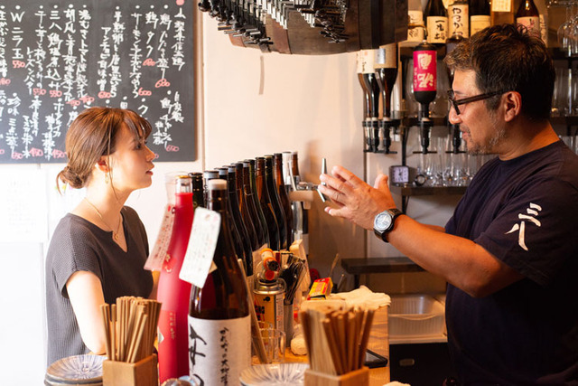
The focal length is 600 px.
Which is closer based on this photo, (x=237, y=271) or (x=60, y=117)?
(x=237, y=271)

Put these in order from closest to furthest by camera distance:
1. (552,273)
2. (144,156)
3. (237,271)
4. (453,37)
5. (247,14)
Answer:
(237,271), (552,273), (247,14), (144,156), (453,37)

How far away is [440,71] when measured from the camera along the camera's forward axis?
3.07m

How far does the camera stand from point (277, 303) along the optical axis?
1341 millimetres

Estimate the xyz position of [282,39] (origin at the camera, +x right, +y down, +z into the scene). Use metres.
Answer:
(-0.02, -0.48, 1.86)

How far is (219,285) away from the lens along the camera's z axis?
105 centimetres

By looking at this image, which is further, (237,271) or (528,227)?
(528,227)

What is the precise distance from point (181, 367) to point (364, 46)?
1.16 meters

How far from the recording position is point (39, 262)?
128 inches

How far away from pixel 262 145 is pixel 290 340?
71.8 inches

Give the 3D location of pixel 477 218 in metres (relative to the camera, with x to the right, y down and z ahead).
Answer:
(0.56, 0.07, 1.77)

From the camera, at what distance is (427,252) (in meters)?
1.55

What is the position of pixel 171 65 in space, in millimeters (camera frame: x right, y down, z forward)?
(-630, -681, 3186)

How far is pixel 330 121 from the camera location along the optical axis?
10.4 feet

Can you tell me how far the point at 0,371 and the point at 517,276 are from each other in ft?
9.53

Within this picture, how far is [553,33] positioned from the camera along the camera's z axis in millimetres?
3104

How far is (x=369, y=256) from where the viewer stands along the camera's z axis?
3.22 metres

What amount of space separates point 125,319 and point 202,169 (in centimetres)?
238

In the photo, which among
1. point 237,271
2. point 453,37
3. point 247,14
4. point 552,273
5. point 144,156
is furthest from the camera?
point 453,37

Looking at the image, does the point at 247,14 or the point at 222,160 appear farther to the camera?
the point at 222,160

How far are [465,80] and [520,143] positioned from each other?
0.24m

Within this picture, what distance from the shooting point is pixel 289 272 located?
1506mm

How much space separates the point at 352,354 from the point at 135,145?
4.84ft
